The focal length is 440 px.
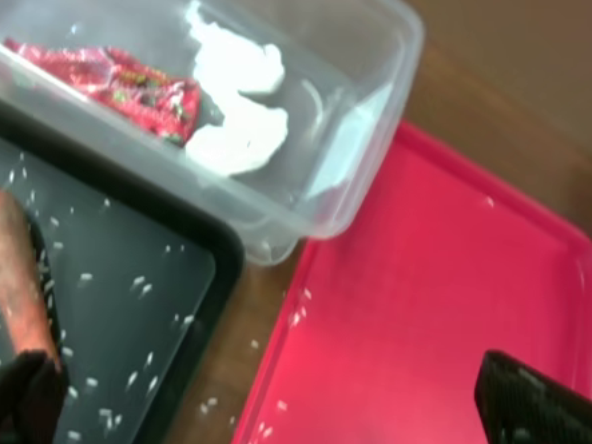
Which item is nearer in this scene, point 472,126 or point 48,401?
point 48,401

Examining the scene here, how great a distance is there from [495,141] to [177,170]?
35.2cm

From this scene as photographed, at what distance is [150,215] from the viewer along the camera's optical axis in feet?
0.96

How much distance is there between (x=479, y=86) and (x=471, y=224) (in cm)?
16.0

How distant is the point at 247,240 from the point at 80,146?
4.89 inches

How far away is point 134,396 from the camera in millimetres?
265

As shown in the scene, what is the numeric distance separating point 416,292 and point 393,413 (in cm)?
9.7

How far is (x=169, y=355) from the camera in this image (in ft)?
0.92

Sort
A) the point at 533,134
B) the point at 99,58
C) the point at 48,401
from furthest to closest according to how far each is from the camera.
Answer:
the point at 533,134, the point at 99,58, the point at 48,401

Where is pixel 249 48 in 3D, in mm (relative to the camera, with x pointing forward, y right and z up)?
(329, -36, 132)

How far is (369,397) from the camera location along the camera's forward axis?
0.33 meters

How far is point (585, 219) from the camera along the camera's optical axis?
473 mm

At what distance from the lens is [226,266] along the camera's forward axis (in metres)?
0.29

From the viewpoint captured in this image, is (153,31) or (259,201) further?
(153,31)

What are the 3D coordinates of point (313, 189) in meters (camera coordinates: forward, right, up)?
(0.317, 0.012, 0.024)

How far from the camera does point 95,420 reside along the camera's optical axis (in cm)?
25.4

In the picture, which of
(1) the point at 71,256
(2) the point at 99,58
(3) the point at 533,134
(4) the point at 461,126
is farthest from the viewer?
(3) the point at 533,134

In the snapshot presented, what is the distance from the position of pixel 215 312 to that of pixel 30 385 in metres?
0.20

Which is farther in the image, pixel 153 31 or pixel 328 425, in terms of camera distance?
pixel 153 31

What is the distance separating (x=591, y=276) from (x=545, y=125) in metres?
0.17

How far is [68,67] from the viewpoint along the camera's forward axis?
28.7 centimetres

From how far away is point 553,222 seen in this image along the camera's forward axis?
43.6 centimetres

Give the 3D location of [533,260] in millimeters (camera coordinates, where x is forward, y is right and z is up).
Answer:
(425, 225, -36)
